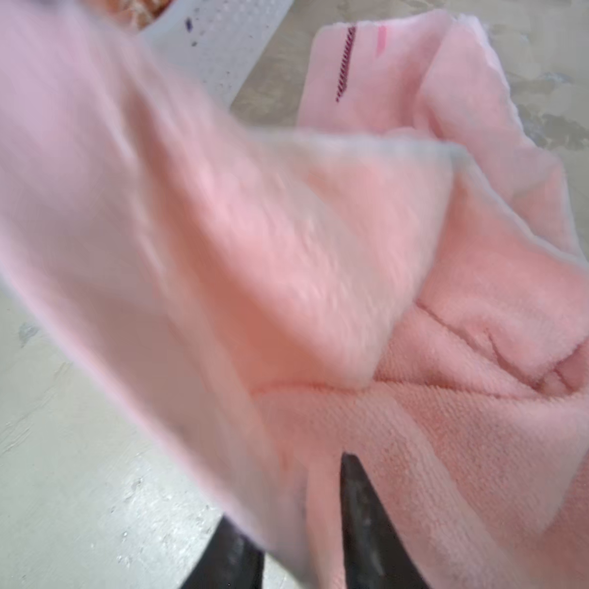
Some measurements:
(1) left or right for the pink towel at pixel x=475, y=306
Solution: Right.
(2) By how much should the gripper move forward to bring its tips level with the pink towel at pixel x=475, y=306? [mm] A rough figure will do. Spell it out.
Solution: Seventy-nine millimetres.
